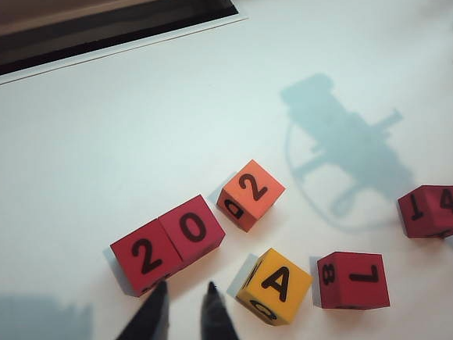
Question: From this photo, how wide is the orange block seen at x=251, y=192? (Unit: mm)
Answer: 71

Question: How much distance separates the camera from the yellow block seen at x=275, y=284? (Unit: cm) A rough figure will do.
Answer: 34

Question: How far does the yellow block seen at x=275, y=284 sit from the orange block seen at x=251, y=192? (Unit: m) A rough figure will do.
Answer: 0.09

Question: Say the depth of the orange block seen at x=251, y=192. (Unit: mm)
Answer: 382

